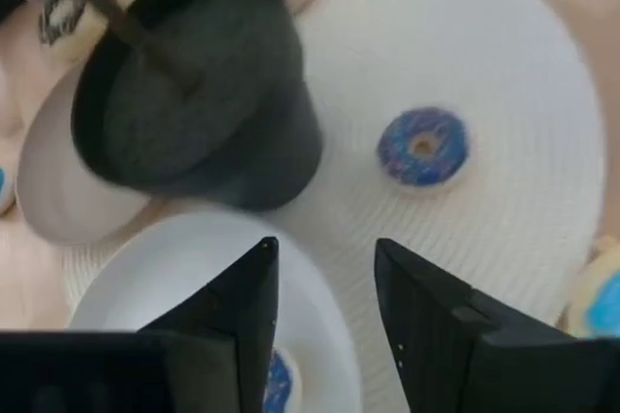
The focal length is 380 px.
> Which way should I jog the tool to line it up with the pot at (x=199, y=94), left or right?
left
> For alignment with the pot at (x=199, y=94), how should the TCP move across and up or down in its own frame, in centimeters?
left: 5.5, up: 3.9
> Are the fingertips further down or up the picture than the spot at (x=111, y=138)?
down
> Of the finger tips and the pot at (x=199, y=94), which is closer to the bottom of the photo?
the finger tips
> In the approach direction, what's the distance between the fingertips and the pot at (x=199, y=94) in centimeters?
9.3
